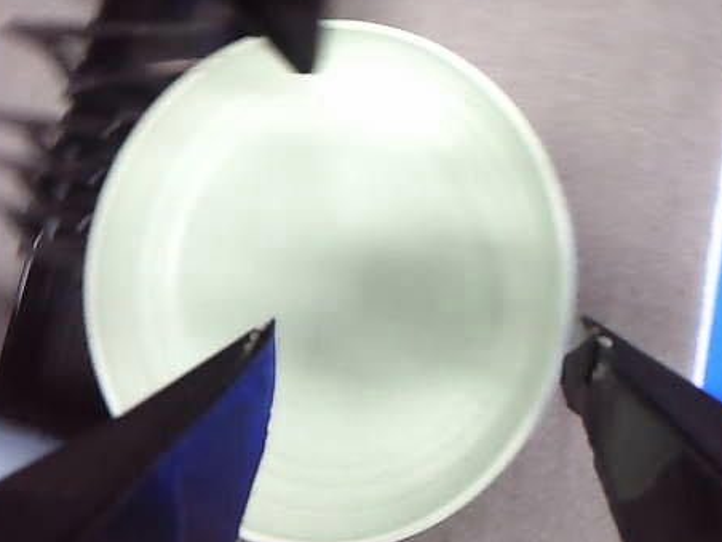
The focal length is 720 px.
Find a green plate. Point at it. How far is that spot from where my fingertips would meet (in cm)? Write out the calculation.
Where the fingertips would meet: pixel (432, 372), depth ≈ 12.3 cm
Green plate: pixel (336, 294), depth ≈ 30.4 cm
Ahead = object depth - fingertip depth = 30.4 - 12.3 = 18.1 cm
Right of the fingertips ≈ -3.9 cm
Down from the fingertips ≈ 1.1 cm
Straight-line distance = √(ahead² + right² + down²) = √(18.1² + (-3.9)² + 1.1²) = 18.5 cm
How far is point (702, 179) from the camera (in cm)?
31.3
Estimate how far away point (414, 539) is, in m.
0.332
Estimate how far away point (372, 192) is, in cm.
30.5
